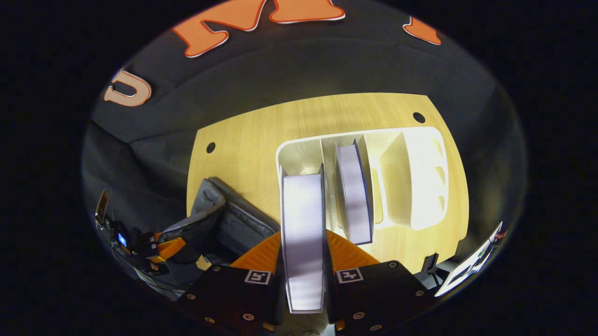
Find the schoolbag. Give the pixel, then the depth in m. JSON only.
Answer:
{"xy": [233, 224], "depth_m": 0.424}

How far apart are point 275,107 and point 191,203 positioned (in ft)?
1.937

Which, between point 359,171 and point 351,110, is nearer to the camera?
point 359,171

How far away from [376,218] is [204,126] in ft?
2.460

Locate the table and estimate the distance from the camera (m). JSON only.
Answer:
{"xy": [243, 140], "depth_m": 0.534}

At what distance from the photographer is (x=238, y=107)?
1.688ft

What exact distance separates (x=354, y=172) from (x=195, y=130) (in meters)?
0.665

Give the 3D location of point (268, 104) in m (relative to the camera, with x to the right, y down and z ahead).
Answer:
(-0.125, -0.300, 0.529)

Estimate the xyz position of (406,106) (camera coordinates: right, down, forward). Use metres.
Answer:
(0.412, -0.287, 0.420)

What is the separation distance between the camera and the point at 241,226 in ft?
1.363

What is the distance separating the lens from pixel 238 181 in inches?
19.34

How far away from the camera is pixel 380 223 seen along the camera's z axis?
0.340 meters

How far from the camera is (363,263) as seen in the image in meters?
0.075

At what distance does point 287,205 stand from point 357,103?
51.1 centimetres

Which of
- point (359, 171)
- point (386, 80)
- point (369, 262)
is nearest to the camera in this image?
point (369, 262)

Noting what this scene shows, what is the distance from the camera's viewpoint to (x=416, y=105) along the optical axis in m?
0.411

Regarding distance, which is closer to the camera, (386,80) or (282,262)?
(282,262)

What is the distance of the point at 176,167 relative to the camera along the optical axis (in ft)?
2.157

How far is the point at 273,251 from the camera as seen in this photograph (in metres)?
0.101

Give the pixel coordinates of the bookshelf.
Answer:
(420, 168)
